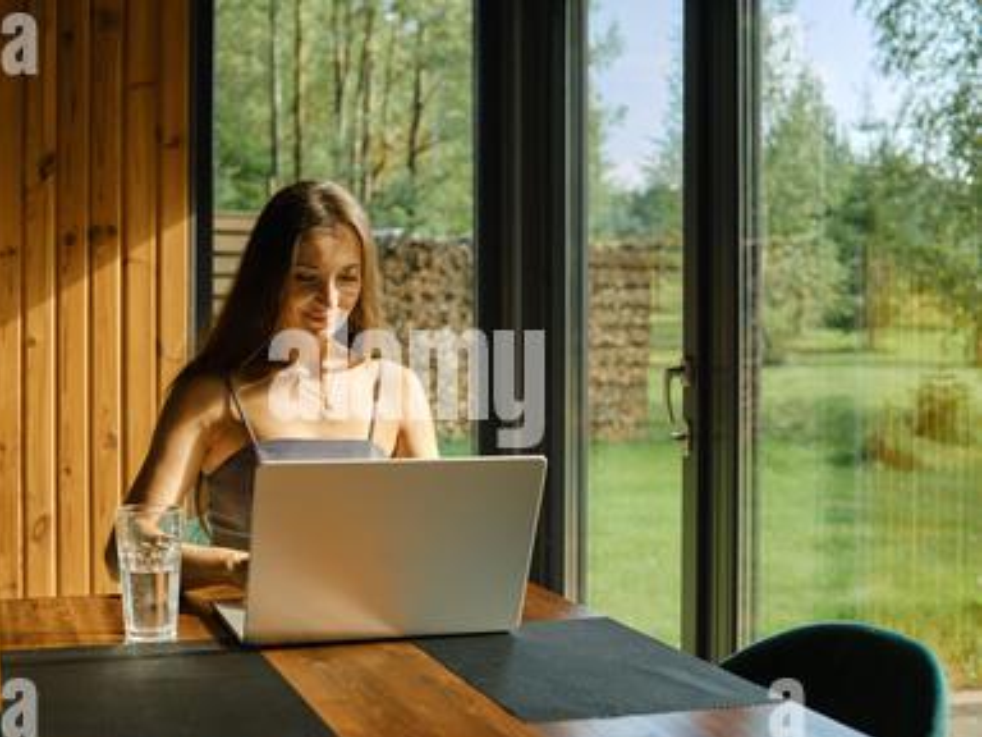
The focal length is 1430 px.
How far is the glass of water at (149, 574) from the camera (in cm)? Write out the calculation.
Edge pixels: (149, 508), (149, 643)
Real size ≈ 19.2 cm
Size in pixels = 643 - 508 = 135 px
Depth = focal length × real size / size in pixels = 1430 × 19.2 / 135 = 203.4 cm
